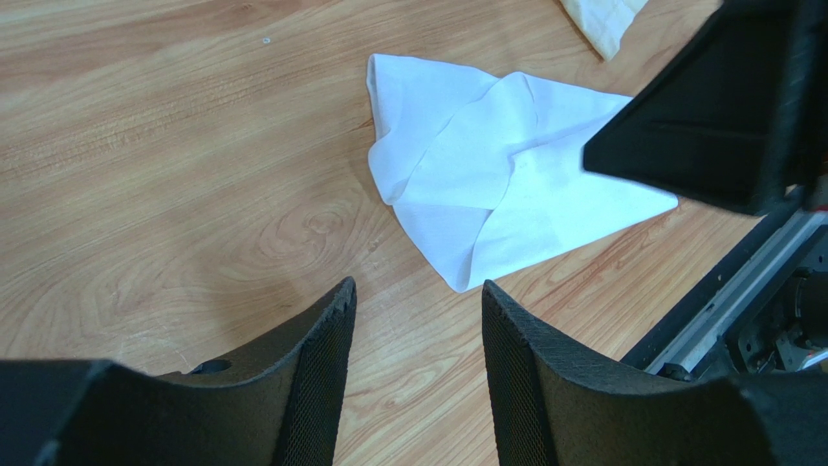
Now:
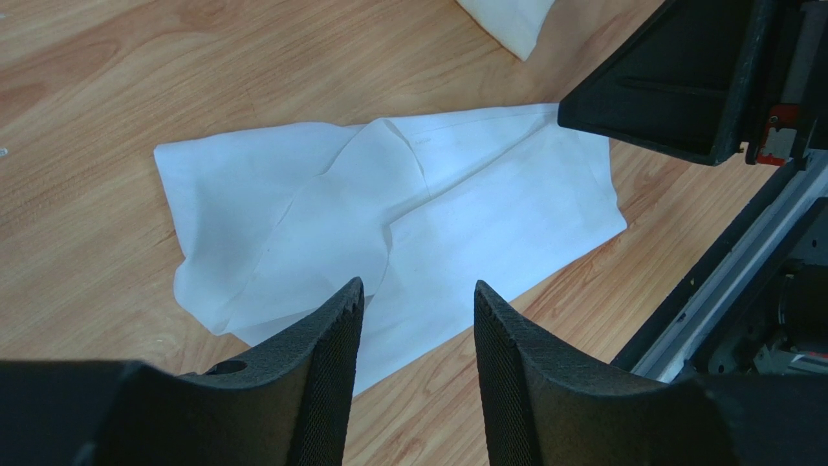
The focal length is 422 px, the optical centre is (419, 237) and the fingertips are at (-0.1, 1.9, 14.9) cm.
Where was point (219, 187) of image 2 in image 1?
[413, 91]
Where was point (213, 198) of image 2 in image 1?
[408, 97]
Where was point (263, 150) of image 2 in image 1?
[436, 77]
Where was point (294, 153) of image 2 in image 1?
[455, 84]
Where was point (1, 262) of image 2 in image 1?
[252, 117]
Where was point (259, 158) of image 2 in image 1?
[437, 79]
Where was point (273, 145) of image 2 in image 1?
[443, 75]
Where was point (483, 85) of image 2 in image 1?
[578, 74]
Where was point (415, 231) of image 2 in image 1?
[530, 164]
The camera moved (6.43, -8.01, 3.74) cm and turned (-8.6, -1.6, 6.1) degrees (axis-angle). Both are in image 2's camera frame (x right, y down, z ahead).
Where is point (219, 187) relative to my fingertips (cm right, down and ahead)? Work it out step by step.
Same point in image 1: (413, 91)
Lens distortion: small
Corrected for the turn = (413, 91) rotated by (8.6, 1.6, -6.1) degrees = (405, 17)
Shift in x = 405 - 219 = 186 px
Pixels from centre = 405 - 419 = -14 px
Depth = (focal length * move right - pixels from centre * move ahead) / shift = (422 * 6.43 - (-14) * 3.74) / 186 = (2713.46 - (-52.36)) / 186 = 2765.82 / 186 = 14.9 cm
Right of the camera = (x - centre x) * depth / focal length = (219 - 419) * 14.9 / 422 = -7.1 cm
Down from the camera = (y - centre y) * depth / focal length = (187 - 237) * 14.9 / 422 = -1.8 cm
Offset = (right, down, depth) - fingertips = (-7.1, -1.8, 14.9) - (-0.1, 1.9, 14.9) = (-7.0, -3.7, 0.0) cm
If I closed now, would that point be between the fingertips? no
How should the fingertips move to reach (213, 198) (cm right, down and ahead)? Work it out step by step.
Same point in image 1: (408, 97)
Lens distortion: small
Corrected for the turn = (408, 97) rotated by (8.6, 1.6, -6.1) degrees = (400, 24)
Shift in x = 400 - 213 = 187 px
Pixels from centre = 400 - 419 = -19 px
Depth = (focal length * move right - pixels from centre * move ahead) / shift = (422 * 6.43 - (-19) * 3.74) / 187 = (2713.46 - (-71.06)) / 187 = 2784.52 / 187 = 14.9 cm
Right of the camera = (x - centre x) * depth / focal length = (213 - 419) * 14.9 / 422 = -7.3 cm
Down from the camera = (y - centre y) * depth / focal length = (198 - 237) * 14.9 / 422 = -1.4 cm
Offset = (right, down, depth) - fingertips = (-7.3, -1.4, 14.9) - (-0.1, 1.9, 14.9) = (-7.2, -3.3, 0.0) cm
If I closed now, would that point be between the fingertips? no
